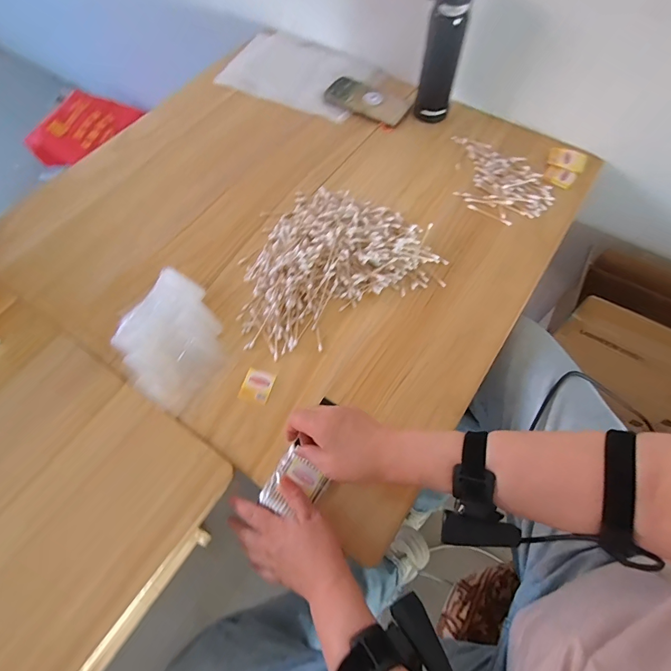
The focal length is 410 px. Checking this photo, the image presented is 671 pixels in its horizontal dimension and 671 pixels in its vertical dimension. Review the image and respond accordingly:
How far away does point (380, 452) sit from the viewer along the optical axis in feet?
1.31

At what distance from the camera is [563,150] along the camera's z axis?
709 mm

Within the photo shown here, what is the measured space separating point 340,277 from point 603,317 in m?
0.52

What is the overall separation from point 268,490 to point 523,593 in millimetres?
289

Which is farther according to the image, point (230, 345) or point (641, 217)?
point (641, 217)

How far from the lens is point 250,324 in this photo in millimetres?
572

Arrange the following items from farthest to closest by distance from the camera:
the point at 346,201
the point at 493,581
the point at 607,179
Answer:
the point at 607,179
the point at 346,201
the point at 493,581

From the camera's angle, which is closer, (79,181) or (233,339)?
(233,339)

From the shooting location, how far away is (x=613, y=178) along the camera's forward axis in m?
0.73

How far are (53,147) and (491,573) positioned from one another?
1.57 meters

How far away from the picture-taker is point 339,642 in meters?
0.35

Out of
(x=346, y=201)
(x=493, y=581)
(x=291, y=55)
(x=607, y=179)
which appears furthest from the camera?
(x=291, y=55)

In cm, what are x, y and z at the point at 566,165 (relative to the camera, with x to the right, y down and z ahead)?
(38.9, -28.6, 68.8)

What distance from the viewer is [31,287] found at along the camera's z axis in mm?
591

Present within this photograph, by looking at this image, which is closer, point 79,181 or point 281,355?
point 281,355

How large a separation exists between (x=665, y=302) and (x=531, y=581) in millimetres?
656

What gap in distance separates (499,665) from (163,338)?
50.9 centimetres

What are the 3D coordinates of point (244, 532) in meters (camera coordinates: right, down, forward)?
(-0.104, 0.225, 0.466)

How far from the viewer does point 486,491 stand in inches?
14.31

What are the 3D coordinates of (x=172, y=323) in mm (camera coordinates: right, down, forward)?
(-218, -16, 548)

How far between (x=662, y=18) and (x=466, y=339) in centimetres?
48.2

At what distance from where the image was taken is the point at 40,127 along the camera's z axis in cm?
123.4

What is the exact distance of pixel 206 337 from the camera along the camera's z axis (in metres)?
0.55
